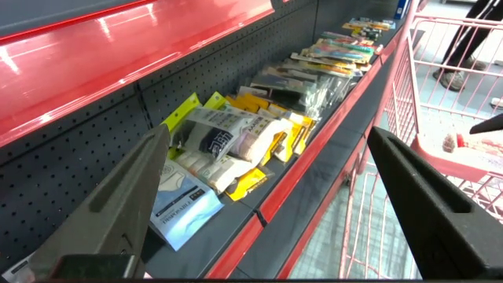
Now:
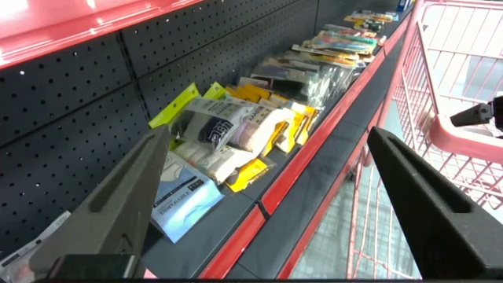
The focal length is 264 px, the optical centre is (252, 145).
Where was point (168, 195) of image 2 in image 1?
[170, 204]
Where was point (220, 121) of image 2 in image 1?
[220, 132]
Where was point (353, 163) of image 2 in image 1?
[349, 168]
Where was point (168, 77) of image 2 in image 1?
[170, 88]
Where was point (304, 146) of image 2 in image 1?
[301, 156]
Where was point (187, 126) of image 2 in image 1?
[188, 136]
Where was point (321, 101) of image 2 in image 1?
[318, 110]
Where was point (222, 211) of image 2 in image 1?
[221, 220]
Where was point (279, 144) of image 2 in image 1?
[277, 153]
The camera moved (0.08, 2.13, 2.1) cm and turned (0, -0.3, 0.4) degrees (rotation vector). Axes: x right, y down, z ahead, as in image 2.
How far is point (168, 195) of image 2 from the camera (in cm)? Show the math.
Same point in image 1: (170, 204)
Lens distortion: small
Corrected for the turn = (170, 204) rotated by (0, 0.3, -0.4) degrees = (172, 204)
Parallax in y = 204 - 195 = 9 px, too small to triangulate
Estimated depth ≈ 44.4 cm
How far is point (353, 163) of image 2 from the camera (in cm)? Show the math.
Same point in image 1: (349, 168)
Lens distortion: small
Corrected for the turn = (349, 168) rotated by (0, 0.3, -0.4) degrees = (351, 167)
Parallax in y = 167 - 163 = 4 px, too small to triangulate
Estimated depth ≈ 112.8 cm
